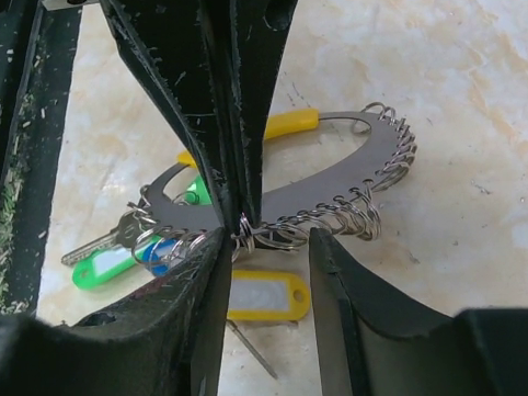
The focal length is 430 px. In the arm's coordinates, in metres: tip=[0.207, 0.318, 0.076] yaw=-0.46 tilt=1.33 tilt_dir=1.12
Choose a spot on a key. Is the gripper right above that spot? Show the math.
Key: pixel (124, 236)
Going straight down, the gripper lands at: (277, 277)
Gap right in the image ≈ -0.077 m
Gap up in the image ≈ 0.022 m
Image right, in the arm's axes = (cos(yaw), sin(yaw)) = (cos(-0.46), sin(-0.46)) = (0.896, -0.444)
Image up, in the arm's axes = (-sin(yaw), cos(yaw)) = (0.444, 0.896)
Move = gap right × image right + gap up × image up = -0.077 × (0.896, -0.444) + 0.022 × (0.444, 0.896) = (-0.059, 0.054) m
New position = tip + move = (0.207, 0.318) + (-0.059, 0.054) = (0.148, 0.372) m
Length of the move = √((-0.059)² + 0.054²) = 0.080 m
Lined up (within 0.02 m)? 0.080 ≥ 0.02, so no
